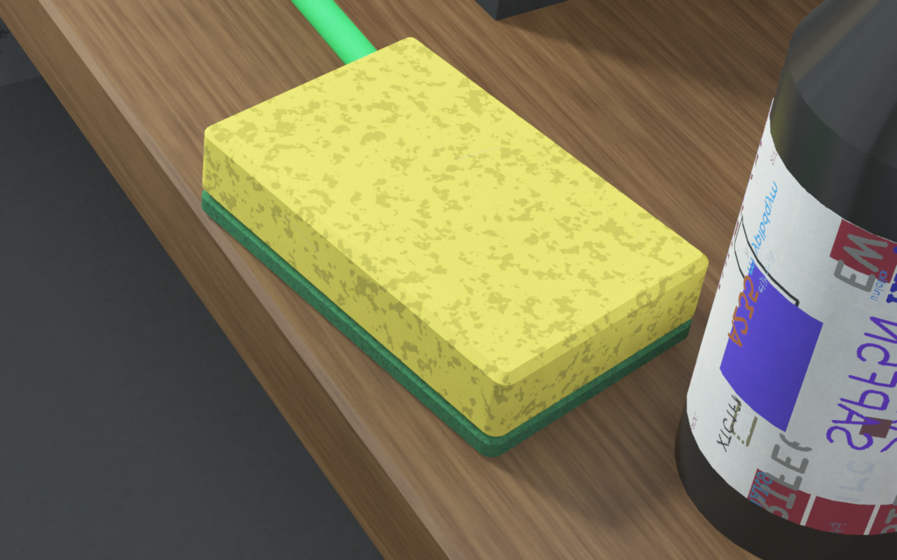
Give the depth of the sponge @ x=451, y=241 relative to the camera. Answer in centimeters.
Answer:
The sponge @ x=451, y=241 sits about 46 centimeters away.
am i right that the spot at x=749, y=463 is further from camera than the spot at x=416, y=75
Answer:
no
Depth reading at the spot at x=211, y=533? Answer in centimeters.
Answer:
146 centimeters from the camera.
